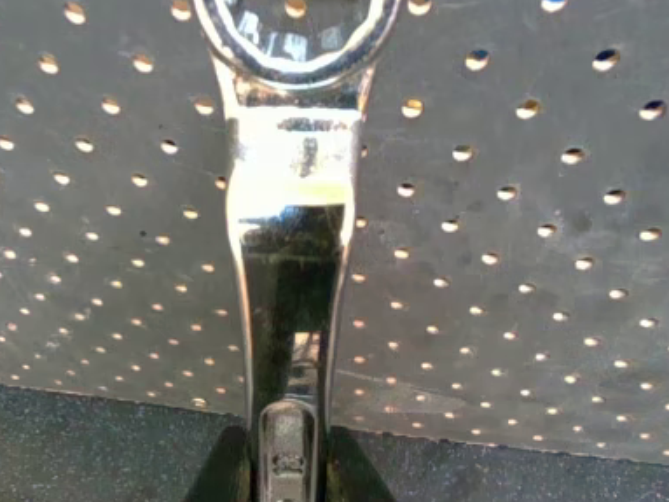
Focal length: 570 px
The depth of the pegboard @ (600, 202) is 15.3 cm.
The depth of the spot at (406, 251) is 17.7 cm.
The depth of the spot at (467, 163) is 14.8 cm.
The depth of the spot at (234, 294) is 20.3 cm.
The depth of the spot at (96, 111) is 14.6 cm.
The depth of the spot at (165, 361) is 24.8 cm.
